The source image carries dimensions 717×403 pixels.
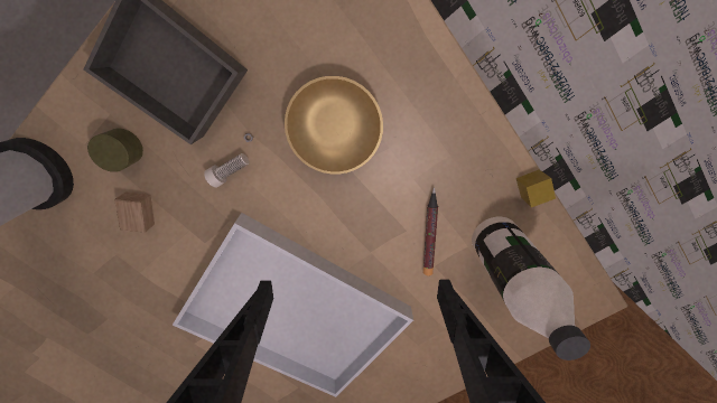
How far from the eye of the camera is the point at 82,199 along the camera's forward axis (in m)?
0.45

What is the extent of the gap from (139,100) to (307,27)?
19.8cm

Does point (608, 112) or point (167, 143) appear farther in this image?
point (608, 112)

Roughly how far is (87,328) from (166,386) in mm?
169

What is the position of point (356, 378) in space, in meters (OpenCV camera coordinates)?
(-0.003, 0.315, 0.603)

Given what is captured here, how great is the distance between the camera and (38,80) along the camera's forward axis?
881 millimetres

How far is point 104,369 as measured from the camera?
59.0 centimetres

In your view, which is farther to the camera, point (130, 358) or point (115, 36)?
point (130, 358)

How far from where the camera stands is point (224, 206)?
1.493 ft

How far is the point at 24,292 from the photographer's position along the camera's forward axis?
0.52 m

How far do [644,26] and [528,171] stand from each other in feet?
3.27

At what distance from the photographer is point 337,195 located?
0.45 meters

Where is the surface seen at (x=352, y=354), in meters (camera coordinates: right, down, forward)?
(-0.010, 0.257, 0.572)

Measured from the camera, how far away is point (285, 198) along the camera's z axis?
45.1cm

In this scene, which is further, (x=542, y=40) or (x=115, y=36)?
(x=542, y=40)

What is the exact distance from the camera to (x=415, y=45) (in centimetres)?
37.2

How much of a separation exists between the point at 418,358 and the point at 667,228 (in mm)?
1339
